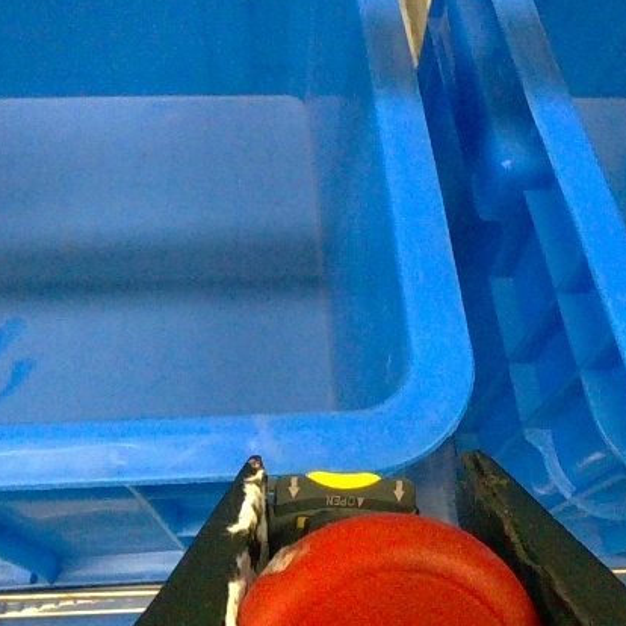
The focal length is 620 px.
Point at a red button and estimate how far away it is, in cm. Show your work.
Pixel: (386, 599)
Edges: (245, 600), (528, 600)
Apparent span = 528 - 245 = 283 px
Physical span ≈ 3.2 cm
Distance = focal length × physical span / apparent span = 620 × 3.2 / 283 = 7.0 cm
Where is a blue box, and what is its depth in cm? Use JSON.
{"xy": [132, 239], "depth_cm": 36.7}
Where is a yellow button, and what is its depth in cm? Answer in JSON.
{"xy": [339, 481], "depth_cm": 9.4}
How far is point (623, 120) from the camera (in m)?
0.431
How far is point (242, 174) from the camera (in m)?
0.390
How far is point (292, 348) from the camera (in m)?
0.334
